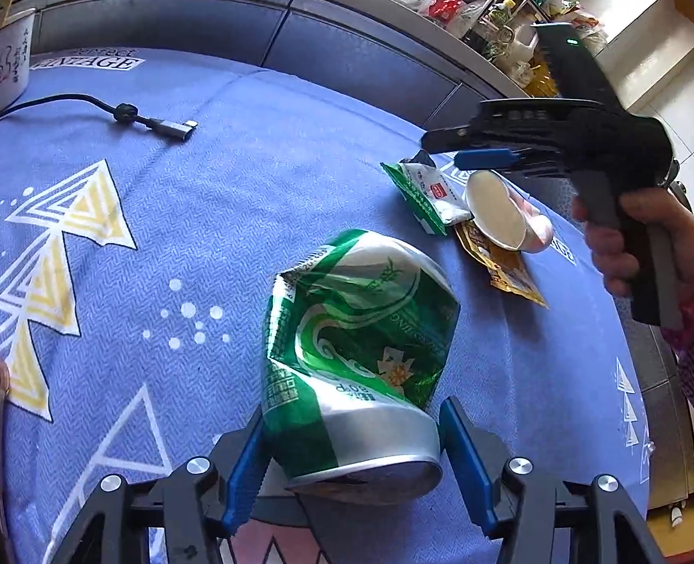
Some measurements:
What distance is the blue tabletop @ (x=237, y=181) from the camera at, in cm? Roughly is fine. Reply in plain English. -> The z-distance from the camera to the blue tabletop @ (x=237, y=181) is 18cm.
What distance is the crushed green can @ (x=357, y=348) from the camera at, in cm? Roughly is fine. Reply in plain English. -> The z-distance from the camera to the crushed green can @ (x=357, y=348) is 11cm.
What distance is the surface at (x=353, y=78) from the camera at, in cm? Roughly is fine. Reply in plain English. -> The z-distance from the camera to the surface at (x=353, y=78) is 50cm.
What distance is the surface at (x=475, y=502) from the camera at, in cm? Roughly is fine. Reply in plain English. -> The z-distance from the camera to the surface at (x=475, y=502) is 7cm.
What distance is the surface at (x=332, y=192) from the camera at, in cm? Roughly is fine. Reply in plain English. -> The z-distance from the camera to the surface at (x=332, y=192) is 21cm.
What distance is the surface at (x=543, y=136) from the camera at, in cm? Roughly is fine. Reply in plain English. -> The z-distance from the camera to the surface at (x=543, y=136) is 15cm.
